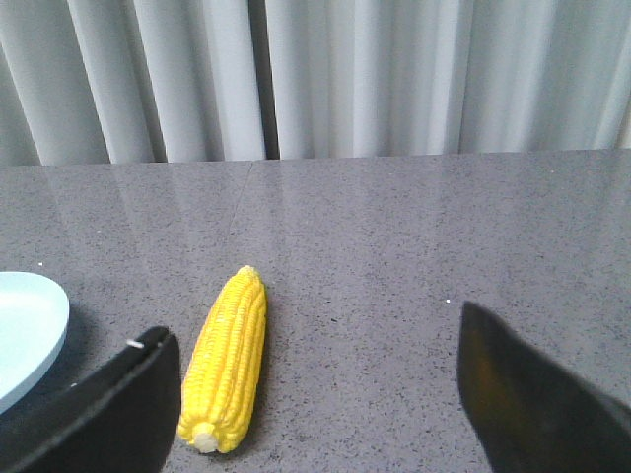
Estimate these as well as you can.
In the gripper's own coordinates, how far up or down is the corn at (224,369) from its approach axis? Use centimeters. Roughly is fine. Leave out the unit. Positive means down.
13
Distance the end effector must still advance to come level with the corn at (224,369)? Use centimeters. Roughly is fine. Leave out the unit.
17
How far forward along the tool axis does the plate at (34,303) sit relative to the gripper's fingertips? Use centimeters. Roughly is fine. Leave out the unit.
29
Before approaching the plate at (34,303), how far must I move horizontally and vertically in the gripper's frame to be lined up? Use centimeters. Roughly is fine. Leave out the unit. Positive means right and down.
[-26, 15]
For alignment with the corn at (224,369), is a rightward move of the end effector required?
No
